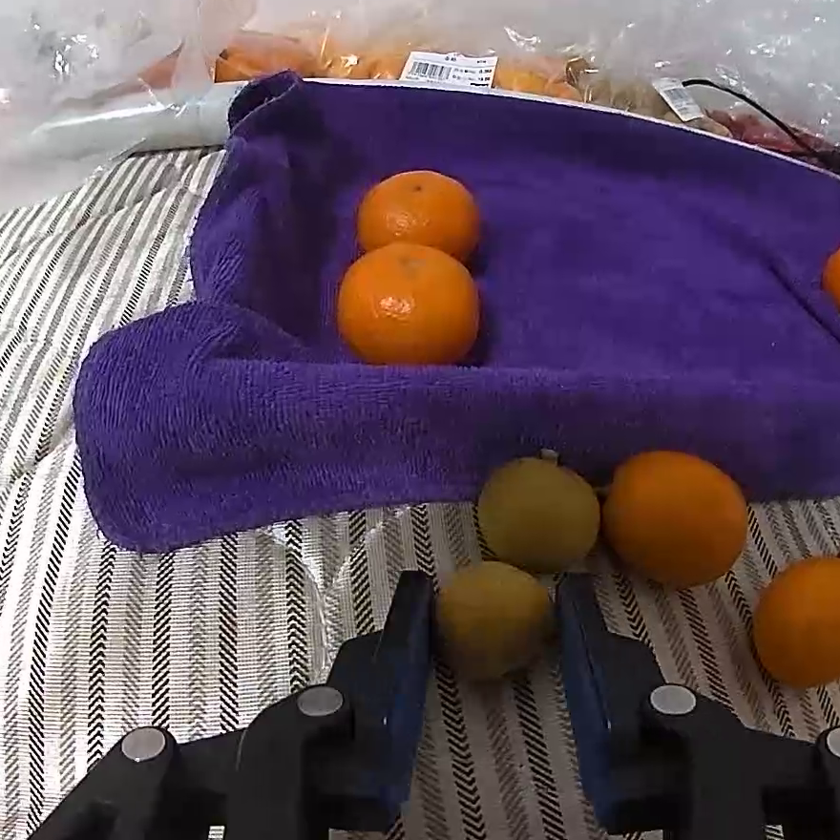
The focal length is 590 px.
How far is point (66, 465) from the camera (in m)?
0.131
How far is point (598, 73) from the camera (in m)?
0.340
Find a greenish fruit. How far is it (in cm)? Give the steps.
Position in the image: (536, 512)
Edges: (481, 493), (597, 536)
Apparent size = √((597 - 481)² + (536 - 493)²) = 124 px
Physical size ≈ 2.8 cm
Distance from the camera = focal length × physical size / apparent size = 590 × 2.8 / 124 = 13.3 cm
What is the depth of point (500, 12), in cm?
33.0
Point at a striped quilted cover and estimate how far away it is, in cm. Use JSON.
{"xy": [11, 615], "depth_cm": 10.1}
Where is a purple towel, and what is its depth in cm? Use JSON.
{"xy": [647, 262], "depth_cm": 23.4}
